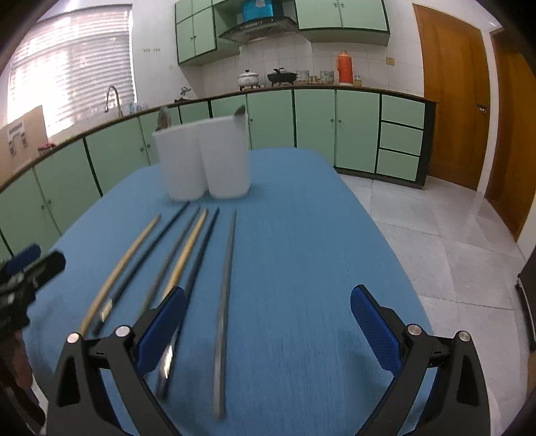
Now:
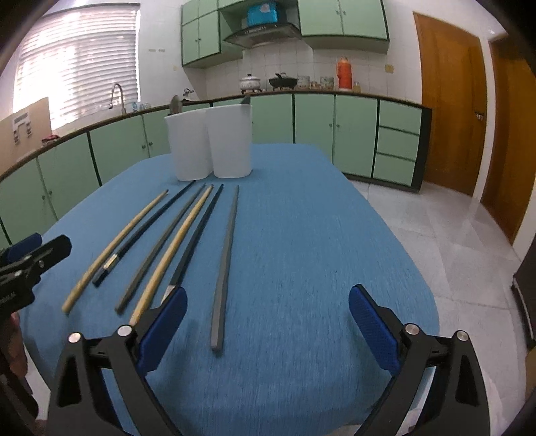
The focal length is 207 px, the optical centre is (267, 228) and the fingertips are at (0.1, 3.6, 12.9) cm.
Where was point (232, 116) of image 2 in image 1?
[226, 131]
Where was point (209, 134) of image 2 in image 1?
[201, 152]
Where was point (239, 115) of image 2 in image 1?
[233, 129]
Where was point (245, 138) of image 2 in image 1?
[241, 152]
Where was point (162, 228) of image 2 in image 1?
[158, 264]
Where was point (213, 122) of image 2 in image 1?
[206, 138]
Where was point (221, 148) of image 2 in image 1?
[216, 166]
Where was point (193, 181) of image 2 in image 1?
[188, 203]
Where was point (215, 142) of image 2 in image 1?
[208, 160]
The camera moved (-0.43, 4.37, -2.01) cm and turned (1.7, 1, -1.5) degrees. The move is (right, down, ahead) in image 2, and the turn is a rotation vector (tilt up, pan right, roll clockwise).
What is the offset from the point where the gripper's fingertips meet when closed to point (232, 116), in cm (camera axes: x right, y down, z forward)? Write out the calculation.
Same point in image 1: (226, 131)
Lens distortion: too large to triangulate
Depth by eye: about 28.2 cm
Right of the camera: about -5.4 cm
Down from the camera: about -17.2 cm
From the fingertips = (right, down, depth) - fingertips = (-5.4, -17.2, 28.2) - (0.1, 3.6, 12.9) = (-5.5, -20.8, 15.3) cm
If I closed now, would that point be between the fingertips? no
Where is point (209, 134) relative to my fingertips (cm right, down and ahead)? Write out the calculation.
Same point in image 1: (201, 152)
Lens distortion: too large to triangulate
Depth by eye: about 29.8 cm
Right of the camera: about -9.4 cm
Down from the camera: about -15.1 cm
From the fingertips = (right, down, depth) - fingertips = (-9.4, -15.1, 29.8) - (0.1, 3.6, 12.9) = (-9.5, -18.7, 16.9) cm
If I closed now, would that point be between the fingertips? no
